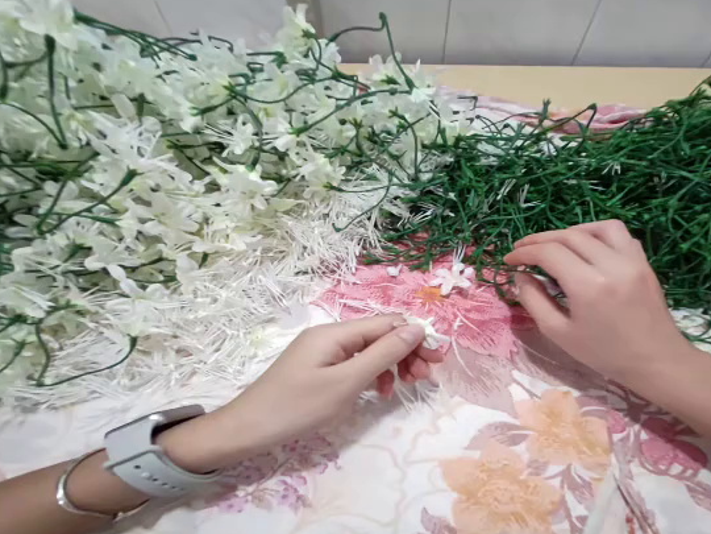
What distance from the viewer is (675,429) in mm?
211

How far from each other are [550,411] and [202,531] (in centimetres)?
21.9

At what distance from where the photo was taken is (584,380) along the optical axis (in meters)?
0.239

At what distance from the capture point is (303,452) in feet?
0.733

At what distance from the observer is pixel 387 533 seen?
186 millimetres

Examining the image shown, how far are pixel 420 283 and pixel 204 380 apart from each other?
0.173 metres

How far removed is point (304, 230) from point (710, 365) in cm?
26.7

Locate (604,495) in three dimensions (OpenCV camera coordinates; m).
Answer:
(0.138, 0.164, 0.186)

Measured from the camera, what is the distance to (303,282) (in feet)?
1.015

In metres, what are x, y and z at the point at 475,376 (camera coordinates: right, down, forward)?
(0.078, 0.092, 0.248)

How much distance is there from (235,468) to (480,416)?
5.97 inches

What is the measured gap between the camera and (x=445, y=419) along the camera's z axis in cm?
22.9

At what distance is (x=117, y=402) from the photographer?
0.834 feet

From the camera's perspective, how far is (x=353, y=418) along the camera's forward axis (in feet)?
0.769

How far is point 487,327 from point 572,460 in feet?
0.395

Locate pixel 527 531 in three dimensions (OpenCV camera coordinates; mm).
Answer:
(91, 183, 178)

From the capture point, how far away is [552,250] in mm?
226

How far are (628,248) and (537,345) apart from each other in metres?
0.096
